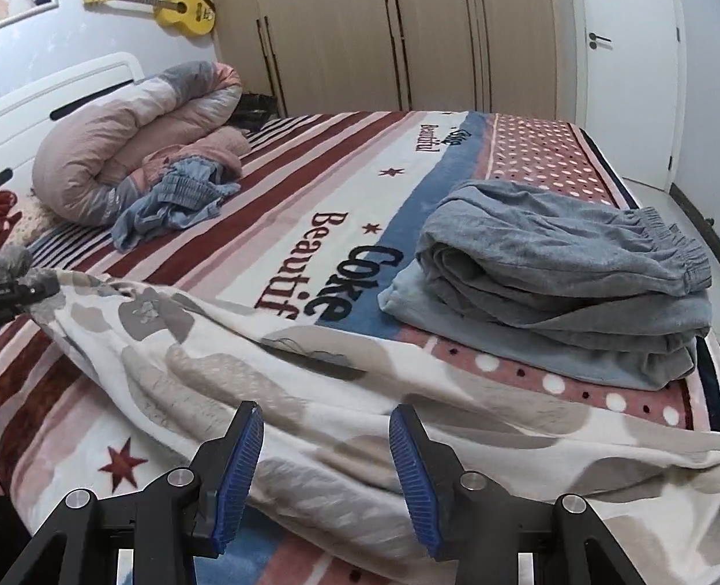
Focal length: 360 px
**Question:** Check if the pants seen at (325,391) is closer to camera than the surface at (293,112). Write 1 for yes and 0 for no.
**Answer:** 1

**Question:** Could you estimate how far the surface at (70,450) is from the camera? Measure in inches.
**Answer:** 8.8 inches

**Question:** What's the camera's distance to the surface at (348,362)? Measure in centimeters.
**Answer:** 20.6 centimeters

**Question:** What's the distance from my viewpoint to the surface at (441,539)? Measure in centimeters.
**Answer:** 5.9 centimeters

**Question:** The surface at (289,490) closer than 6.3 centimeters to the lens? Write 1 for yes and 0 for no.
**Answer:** 0

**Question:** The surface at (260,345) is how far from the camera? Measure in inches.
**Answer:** 9.3 inches

